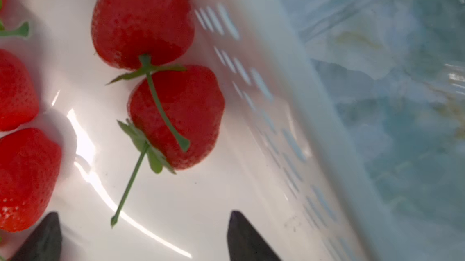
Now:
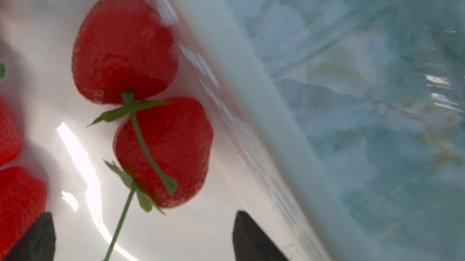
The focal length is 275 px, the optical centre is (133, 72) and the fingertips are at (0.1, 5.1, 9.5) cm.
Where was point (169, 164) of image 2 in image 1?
[182, 123]
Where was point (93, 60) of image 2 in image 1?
[113, 21]
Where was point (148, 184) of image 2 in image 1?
[160, 141]
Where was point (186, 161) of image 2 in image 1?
[197, 123]
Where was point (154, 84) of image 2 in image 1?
[170, 50]
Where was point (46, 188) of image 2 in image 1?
[61, 151]
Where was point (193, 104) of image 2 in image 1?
[206, 72]
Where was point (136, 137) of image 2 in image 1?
[151, 96]
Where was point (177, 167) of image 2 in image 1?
[189, 126]
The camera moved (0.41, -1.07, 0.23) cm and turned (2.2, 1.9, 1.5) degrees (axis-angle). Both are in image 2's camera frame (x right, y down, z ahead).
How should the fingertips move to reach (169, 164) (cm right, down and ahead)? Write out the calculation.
Same point in image 1: (182, 123)
Lens distortion: small, but non-square pixels can throw off triangulation
Estimated depth ≈ 10.1 cm
Right of the camera ≈ 1.3 cm
Down from the camera ≈ 3.2 cm
Offset = (right, down, depth) - fingertips = (1.3, 3.2, 10.1) - (0.1, 5.1, 9.5) = (1.2, -1.9, 0.6) cm
Would the fingertips close on that exact spot? maybe
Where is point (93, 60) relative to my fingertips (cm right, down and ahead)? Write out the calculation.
Same point in image 1: (113, 21)
Lens distortion: small, but non-square pixels can throw off triangulation
Estimated depth ≈ 9.9 cm
Right of the camera = (x - centre x) · depth / focal length = (93 - 133) · 9.9 / 275 = -1.4 cm
Down from the camera = (y - centre y) · depth / focal length = (60 - 72) · 9.9 / 275 = -0.4 cm
Offset = (right, down, depth) - fingertips = (-1.4, -0.4, 9.9) - (0.1, 5.1, 9.5) = (-1.5, -5.5, 0.4) cm
Would the fingertips close on that exact spot? no
